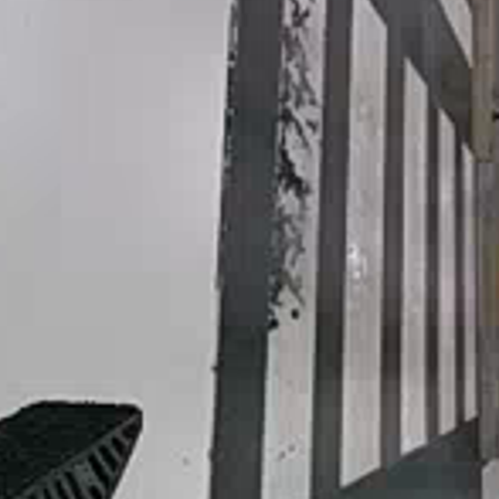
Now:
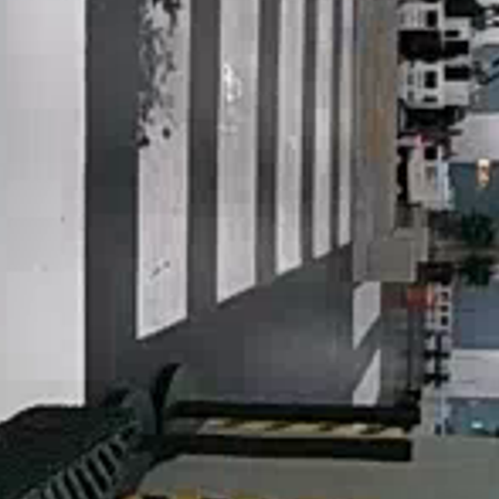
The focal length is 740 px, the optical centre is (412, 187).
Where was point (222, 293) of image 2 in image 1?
[346, 477]
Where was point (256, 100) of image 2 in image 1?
[381, 276]
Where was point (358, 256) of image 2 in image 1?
[485, 431]
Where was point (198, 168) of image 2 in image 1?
[324, 346]
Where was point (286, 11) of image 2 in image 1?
[409, 187]
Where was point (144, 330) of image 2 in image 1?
out of view
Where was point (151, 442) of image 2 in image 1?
out of view
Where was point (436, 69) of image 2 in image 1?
out of view
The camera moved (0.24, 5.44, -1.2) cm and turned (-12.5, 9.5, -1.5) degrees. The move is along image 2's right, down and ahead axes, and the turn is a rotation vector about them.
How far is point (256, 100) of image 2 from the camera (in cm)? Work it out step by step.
In image 1: (381, 276)
Lens distortion: small
Corrected for the turn = (381, 276) rotated by (12.5, -9.5, 1.5) degrees = (256, 111)
Disparity in y = 111 - 100 = 11 px
Pixels from centre = 111 - 187 = -76 px
Depth = (focal length * move down - pixels from centre * move ahead) / disparity = (740 * 5.44 - (-76) * (-1.2)) / 11 = (4025.6 - 91.2) / 11 = 3934.4 / 11 = 357.7 cm
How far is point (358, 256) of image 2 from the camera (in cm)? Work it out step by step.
In image 1: (485, 431)
Lens distortion: small
Corrected for the turn = (485, 431) rotated by (12.5, -9.5, 1.5) degrees = (357, 261)
Disparity in y = 261 - 256 = 5 px, too small to triangulate
Estimated depth: about 670.7 cm
